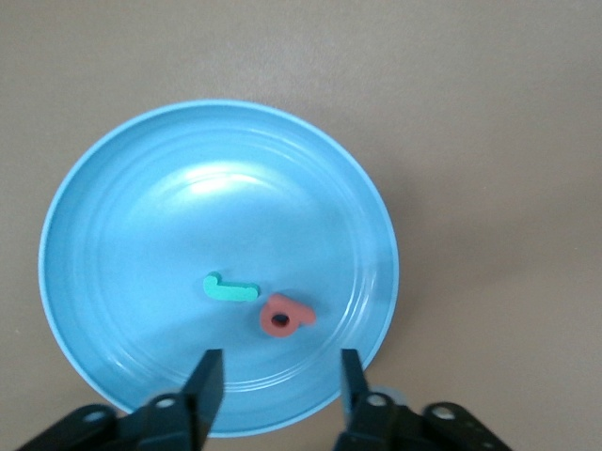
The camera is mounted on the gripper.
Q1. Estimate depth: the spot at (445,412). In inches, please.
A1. Somewhere near 4.1 in.

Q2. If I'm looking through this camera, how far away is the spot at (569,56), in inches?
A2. Its depth is about 8.6 in.

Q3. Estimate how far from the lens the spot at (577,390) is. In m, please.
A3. Around 0.264 m.

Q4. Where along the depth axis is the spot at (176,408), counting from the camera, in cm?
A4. Its depth is about 11.1 cm.

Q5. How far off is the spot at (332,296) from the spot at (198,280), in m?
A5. Around 0.084 m.

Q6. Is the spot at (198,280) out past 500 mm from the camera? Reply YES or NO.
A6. NO.

